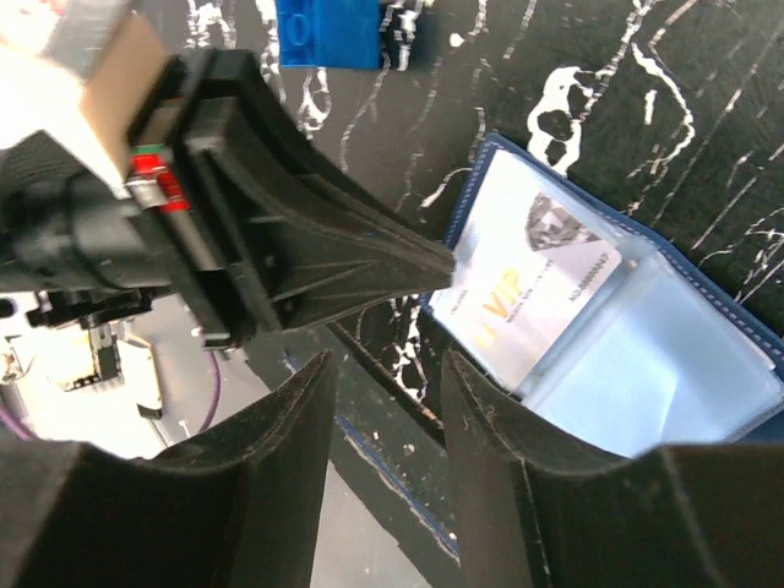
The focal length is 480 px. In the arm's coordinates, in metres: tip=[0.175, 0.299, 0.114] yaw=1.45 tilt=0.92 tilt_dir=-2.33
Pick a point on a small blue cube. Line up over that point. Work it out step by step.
Small blue cube: at (325, 33)
Spot straight below the gripper: (536, 294)
Gap right in the image ≈ -0.101 m
Gap up in the image ≈ 0.107 m
Image right, in the arm's axes = (cos(yaw), sin(yaw)) = (cos(1.45), sin(1.45)) = (0.121, 0.993)
Image up, in the arm's axes = (-sin(yaw), cos(yaw)) = (-0.993, 0.121)
Move = gap right × image right + gap up × image up = -0.101 × (0.121, 0.993) + 0.107 × (-0.993, 0.121) = (-0.118, -0.087) m
Goal = tip + move = (0.175, 0.299) + (-0.118, -0.087) = (0.057, 0.212) m
Distance to move = √((-0.118)² + (-0.087)²) = 0.147 m
Already lined up (within 0.02 m)? 0.147 ≥ 0.02, so no
